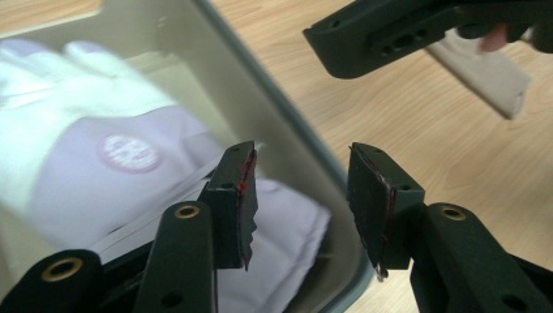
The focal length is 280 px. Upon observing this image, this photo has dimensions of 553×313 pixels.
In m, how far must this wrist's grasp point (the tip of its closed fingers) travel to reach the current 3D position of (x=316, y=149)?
0.049

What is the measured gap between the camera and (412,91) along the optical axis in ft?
1.036

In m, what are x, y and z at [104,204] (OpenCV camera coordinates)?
(-0.073, 0.020, 0.119)

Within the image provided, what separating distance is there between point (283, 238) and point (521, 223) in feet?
0.836

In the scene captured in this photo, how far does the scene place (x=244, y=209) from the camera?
79 mm

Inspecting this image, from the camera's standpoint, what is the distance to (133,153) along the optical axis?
0.478 feet

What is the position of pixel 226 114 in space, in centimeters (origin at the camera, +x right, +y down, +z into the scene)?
(-4.4, -3.7, 24.8)

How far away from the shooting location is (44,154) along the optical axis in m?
0.123

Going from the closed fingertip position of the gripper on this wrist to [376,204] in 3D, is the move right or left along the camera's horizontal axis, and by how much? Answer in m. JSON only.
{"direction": "right", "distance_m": 0.019}

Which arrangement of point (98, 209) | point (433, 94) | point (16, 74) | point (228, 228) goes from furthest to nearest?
point (433, 94) > point (16, 74) > point (98, 209) > point (228, 228)

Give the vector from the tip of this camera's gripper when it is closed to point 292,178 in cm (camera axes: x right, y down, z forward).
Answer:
(0.1, 0.7, 7.9)

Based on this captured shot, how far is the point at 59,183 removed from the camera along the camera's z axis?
0.118 metres

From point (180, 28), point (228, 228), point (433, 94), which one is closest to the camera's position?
point (228, 228)

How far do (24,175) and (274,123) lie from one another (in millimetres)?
127

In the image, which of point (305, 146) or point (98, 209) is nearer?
point (98, 209)

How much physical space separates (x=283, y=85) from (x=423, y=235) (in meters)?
0.238

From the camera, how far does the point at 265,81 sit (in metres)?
0.176

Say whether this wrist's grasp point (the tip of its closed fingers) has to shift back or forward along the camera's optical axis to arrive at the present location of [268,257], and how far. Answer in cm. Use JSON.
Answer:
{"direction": "forward", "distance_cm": 2.3}

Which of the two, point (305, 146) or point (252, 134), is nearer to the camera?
point (305, 146)

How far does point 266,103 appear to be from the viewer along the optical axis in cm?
18.0

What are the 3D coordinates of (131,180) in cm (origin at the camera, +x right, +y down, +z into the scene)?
(-6.7, 1.1, 12.9)

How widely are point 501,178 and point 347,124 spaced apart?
0.546 feet

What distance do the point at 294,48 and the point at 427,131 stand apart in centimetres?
16.7

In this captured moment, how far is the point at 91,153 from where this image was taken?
13.1 centimetres

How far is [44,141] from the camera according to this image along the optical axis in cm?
12.8

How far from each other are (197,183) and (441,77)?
32.0cm

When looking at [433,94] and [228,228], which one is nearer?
[228,228]
